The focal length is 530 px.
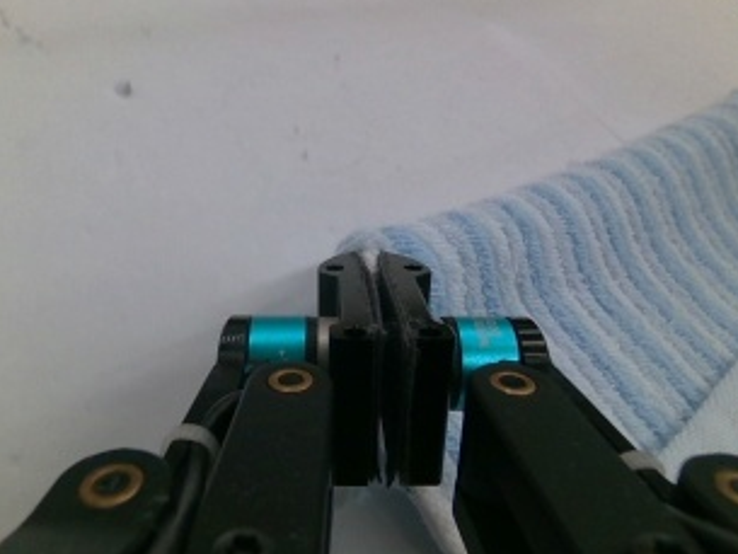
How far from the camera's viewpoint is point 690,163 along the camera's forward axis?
0.210 metres

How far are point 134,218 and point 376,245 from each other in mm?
62

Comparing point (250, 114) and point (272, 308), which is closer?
point (272, 308)

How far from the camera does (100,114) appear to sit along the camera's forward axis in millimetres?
145

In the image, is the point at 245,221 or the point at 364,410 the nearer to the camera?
the point at 364,410

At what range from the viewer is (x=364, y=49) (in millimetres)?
214

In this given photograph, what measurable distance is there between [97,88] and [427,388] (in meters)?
0.137

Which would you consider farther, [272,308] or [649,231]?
[649,231]

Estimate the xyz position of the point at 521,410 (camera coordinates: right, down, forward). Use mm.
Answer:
(19, 17, 69)

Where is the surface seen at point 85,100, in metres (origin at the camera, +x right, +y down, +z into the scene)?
(-0.084, -0.052, 0.147)

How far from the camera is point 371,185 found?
167 millimetres

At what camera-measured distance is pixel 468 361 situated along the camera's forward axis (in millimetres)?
82

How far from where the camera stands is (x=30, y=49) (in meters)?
0.151

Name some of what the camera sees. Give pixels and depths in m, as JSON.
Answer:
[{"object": "striped cloth", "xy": [637, 284], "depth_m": 0.175}]

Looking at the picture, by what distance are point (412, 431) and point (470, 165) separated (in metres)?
0.130

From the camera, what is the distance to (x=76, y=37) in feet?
0.529

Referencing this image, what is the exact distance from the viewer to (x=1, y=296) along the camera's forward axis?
0.106m

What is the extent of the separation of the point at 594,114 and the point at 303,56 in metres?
0.136
